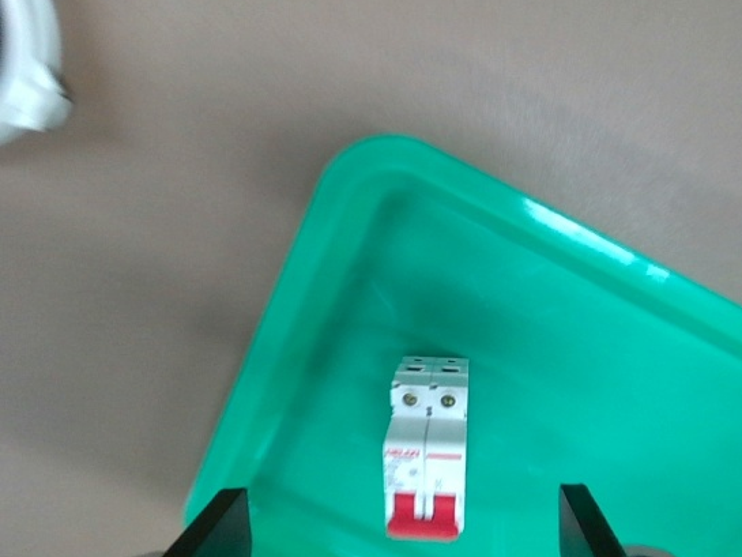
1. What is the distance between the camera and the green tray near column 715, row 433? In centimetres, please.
28.5 centimetres
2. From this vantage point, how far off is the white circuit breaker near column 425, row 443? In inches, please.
8.9 inches
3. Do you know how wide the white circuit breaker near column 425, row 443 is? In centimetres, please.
3.5 centimetres
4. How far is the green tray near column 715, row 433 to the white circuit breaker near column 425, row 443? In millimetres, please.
167 millimetres
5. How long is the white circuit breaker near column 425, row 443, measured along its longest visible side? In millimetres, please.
88 millimetres
